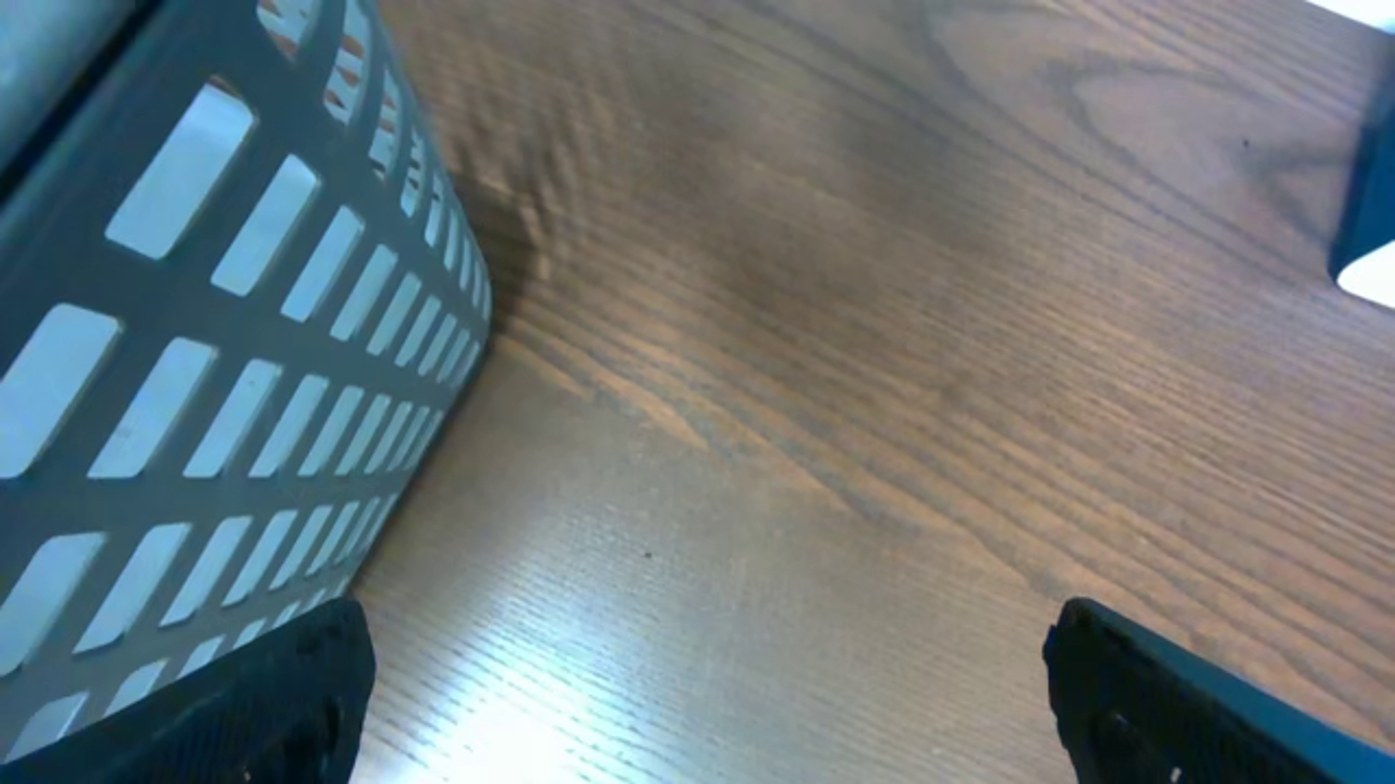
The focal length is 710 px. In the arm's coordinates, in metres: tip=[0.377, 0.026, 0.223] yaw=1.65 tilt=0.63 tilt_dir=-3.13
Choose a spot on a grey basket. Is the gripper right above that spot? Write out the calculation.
Grey basket: at (245, 284)
Going straight down, the gripper lands at: (671, 554)
Gap right in the picture ≈ -0.080 m
Gap up in the picture ≈ 0.055 m
Picture right, in the arm's axes = (cos(yaw), sin(yaw)) = (cos(1.65), sin(1.65)) = (-0.079, 0.997)
Picture up, in the arm's axes = (-sin(yaw), cos(yaw)) = (-0.997, -0.079)
Move = gap right × picture right + gap up × picture up = -0.080 × (-0.079, 0.997) + 0.055 × (-0.997, -0.079) = (-0.049, -0.084) m
Target = tip + move = (0.377, 0.026) + (-0.049, -0.084) = (0.328, -0.058) m
Distance to move = √((-0.049)² + (-0.084)²) = 0.097 m
Lined up (within 0.02 m)? 0.097 ≥ 0.02, so no
